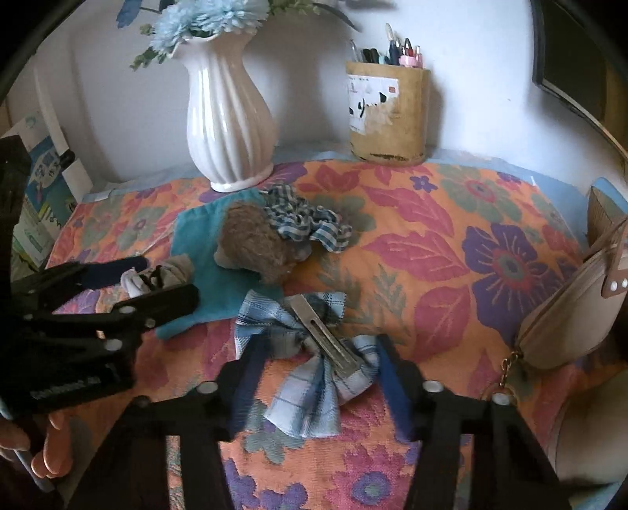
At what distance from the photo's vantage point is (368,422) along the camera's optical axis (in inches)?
3.88

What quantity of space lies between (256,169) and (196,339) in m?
0.174

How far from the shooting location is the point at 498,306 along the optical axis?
0.126 m

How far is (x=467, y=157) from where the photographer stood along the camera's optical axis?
0.856 feet

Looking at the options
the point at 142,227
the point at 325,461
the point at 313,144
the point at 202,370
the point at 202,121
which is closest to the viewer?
the point at 325,461

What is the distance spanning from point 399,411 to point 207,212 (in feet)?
0.674

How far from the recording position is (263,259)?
0.129 m

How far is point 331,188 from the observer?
0.214 m

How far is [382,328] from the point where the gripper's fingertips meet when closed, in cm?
3.7

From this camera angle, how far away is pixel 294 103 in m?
0.256

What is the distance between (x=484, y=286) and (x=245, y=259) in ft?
0.509

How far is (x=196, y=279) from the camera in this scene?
0.141 m

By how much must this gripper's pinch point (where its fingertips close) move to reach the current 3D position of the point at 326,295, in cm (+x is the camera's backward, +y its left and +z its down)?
(-0.2, -0.4, -2.7)

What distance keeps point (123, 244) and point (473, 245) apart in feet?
1.110

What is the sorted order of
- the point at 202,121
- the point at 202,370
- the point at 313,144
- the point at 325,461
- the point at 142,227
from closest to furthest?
the point at 325,461, the point at 202,370, the point at 202,121, the point at 142,227, the point at 313,144

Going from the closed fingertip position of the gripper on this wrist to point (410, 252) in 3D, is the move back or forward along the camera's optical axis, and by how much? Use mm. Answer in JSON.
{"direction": "forward", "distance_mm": 30}

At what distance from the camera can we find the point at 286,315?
0.123 metres

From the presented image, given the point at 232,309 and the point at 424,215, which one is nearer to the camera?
the point at 232,309

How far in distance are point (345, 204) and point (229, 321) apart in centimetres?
13.3

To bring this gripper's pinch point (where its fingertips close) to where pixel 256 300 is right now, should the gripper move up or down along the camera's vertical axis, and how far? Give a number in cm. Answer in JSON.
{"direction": "up", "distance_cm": 2.4}

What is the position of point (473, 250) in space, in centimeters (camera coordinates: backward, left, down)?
(-15.7, -12.1, -2.2)

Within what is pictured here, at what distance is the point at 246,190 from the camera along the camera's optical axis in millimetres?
199

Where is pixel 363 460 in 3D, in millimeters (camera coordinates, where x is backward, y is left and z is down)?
(-87, -22, 84)

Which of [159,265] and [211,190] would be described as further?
[211,190]

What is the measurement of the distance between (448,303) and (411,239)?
57mm

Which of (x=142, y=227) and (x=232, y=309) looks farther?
(x=142, y=227)

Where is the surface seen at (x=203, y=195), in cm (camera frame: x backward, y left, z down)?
(-23.5, 12.5, -9.1)
